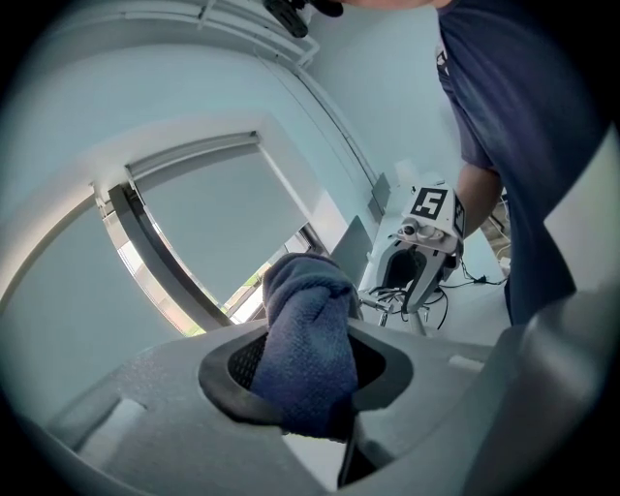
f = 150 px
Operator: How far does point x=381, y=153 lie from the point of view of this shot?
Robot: About 1538 millimeters.
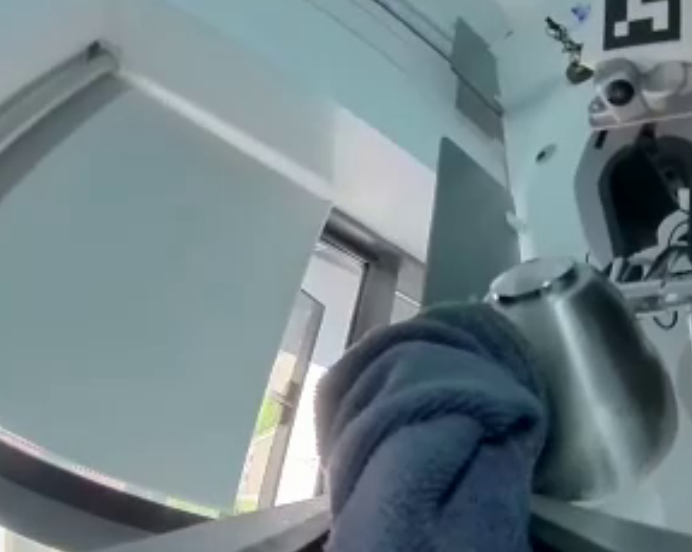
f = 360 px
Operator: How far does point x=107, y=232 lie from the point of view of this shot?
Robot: About 590 millimeters.
